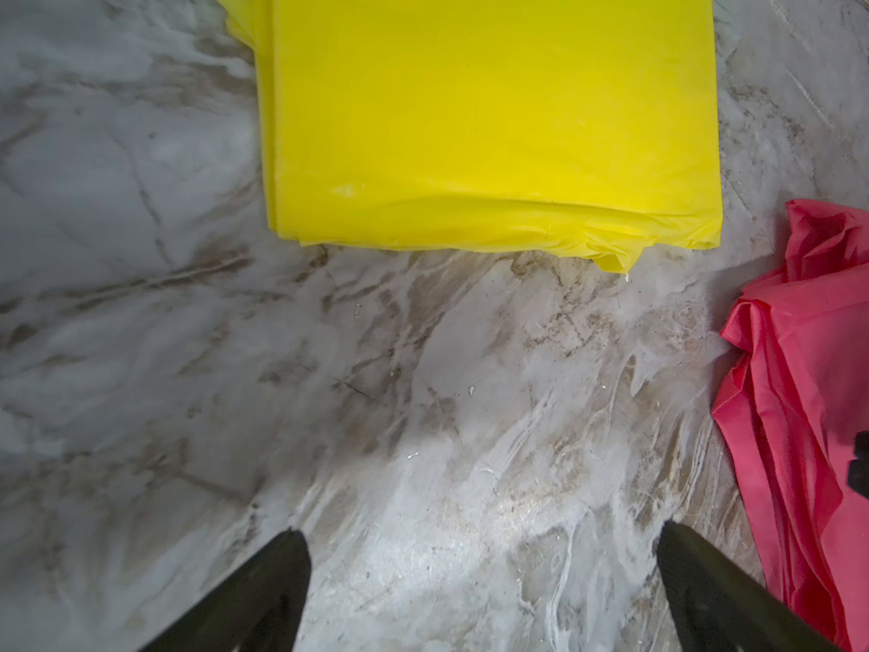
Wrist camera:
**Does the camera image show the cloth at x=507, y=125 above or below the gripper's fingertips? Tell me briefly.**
In the camera image, the cloth at x=507, y=125 is above the gripper's fingertips.

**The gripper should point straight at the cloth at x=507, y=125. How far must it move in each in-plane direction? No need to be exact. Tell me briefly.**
Translate 1 cm right and 9 cm up.

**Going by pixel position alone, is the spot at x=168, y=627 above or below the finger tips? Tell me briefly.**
In the picture, the spot at x=168, y=627 is below the finger tips.

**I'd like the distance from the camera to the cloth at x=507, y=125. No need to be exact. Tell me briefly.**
About 16 cm.

